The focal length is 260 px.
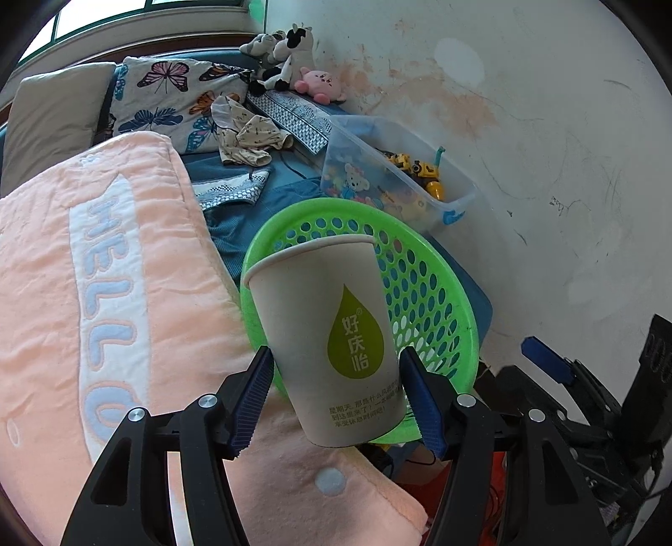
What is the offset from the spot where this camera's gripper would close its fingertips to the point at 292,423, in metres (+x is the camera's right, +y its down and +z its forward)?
(-0.030, 0.063, 0.033)

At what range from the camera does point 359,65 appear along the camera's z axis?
2.433 feet

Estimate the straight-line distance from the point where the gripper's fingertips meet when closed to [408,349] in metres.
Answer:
0.04

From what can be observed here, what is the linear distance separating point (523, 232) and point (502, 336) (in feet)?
1.33

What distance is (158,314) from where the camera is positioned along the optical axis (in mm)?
172

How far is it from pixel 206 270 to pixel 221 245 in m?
0.41

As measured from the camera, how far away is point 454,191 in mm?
725

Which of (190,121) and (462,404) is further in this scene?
(190,121)

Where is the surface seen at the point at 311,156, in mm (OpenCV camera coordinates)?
(-81, -456, 829)

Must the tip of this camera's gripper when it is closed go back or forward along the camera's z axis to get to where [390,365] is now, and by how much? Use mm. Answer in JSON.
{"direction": "back", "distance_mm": 30}

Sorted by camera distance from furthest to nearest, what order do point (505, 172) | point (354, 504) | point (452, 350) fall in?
1. point (505, 172)
2. point (452, 350)
3. point (354, 504)

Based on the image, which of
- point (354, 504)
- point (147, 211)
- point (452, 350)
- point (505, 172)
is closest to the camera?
point (354, 504)

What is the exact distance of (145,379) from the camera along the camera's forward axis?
0.472 feet

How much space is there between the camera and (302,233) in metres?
0.29

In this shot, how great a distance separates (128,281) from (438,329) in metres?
0.36

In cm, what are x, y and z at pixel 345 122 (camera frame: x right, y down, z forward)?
(3.2, -49.4, 66.9)

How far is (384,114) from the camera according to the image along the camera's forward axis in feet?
2.62

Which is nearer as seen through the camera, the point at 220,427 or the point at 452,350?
the point at 220,427

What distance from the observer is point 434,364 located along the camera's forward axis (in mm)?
303

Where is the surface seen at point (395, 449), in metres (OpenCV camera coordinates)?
(0.114, 0.307, 0.407)

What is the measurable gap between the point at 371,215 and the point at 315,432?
0.905ft

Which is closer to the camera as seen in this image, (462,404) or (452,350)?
(462,404)

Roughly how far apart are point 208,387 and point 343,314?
0.423 feet

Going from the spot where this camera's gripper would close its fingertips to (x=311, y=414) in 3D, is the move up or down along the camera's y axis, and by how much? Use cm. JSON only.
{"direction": "down", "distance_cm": 1.8}

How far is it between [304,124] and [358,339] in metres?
0.94

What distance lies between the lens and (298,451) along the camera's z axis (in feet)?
0.50

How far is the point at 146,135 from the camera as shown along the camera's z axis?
27.9 centimetres
